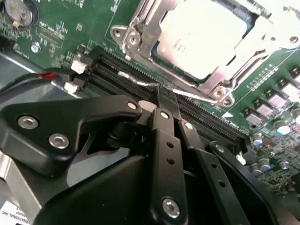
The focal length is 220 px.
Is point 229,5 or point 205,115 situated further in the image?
point 205,115

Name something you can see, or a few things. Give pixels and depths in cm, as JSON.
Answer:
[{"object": "thin silver locking lever", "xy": [133, 80], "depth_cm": 16.9}, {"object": "silvery cpu cover", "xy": [145, 23], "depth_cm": 13.8}, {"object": "coin battery", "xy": [20, 10], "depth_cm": 14.8}]

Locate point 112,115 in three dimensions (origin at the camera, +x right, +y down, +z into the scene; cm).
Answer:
(-1.7, 0.2, 10.1)

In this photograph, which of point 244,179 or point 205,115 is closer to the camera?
point 244,179

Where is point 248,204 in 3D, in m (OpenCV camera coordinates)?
(0.043, 0.041, 0.097)

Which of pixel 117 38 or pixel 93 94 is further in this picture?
pixel 93 94

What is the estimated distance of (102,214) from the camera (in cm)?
6.0

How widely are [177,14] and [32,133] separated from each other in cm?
10.2

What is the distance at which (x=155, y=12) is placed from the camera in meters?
0.130

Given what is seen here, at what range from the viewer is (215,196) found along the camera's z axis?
0.077 metres

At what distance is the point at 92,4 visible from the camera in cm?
14.2

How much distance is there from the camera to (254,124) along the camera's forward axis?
0.570ft

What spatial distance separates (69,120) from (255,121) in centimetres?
13.6

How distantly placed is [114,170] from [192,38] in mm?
95

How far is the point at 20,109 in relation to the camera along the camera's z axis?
0.076m

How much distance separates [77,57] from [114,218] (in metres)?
0.135

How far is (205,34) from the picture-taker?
132 mm

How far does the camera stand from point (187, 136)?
117 mm
